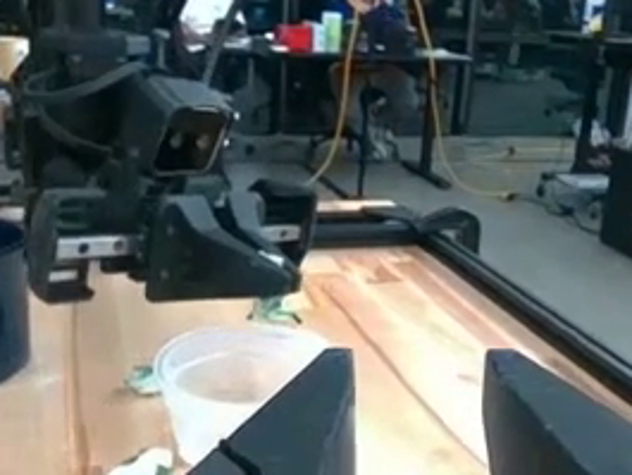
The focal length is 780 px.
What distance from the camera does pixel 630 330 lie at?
2.60m

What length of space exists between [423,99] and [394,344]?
349.7cm

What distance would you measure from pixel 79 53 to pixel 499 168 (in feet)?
14.20

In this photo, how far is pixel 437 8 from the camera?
184.78 inches

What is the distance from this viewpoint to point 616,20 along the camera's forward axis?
12.018 ft

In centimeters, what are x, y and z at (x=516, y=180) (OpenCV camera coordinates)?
(114.2, -32.4, 438.9)

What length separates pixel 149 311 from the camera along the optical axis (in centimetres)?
62.2

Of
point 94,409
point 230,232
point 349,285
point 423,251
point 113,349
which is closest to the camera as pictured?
point 230,232

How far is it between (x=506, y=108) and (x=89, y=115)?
4724 millimetres

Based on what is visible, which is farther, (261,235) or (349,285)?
(349,285)

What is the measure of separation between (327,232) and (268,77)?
310.6cm

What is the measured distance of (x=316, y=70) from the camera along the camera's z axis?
12.408 ft

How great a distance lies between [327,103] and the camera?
3848 millimetres

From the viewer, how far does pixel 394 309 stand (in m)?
0.65

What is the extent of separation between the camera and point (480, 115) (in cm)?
489.8

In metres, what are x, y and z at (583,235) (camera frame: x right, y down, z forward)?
(1.246, -0.011, 3.566)

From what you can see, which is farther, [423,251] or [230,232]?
[423,251]

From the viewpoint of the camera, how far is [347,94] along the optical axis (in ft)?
12.13

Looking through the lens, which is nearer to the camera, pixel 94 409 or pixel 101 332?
pixel 94 409

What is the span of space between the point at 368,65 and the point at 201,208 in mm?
3400

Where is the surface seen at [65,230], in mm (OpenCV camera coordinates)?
(-117, -3, 376)

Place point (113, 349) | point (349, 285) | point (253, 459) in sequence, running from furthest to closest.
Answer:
point (349, 285), point (113, 349), point (253, 459)

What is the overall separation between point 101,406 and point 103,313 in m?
0.14
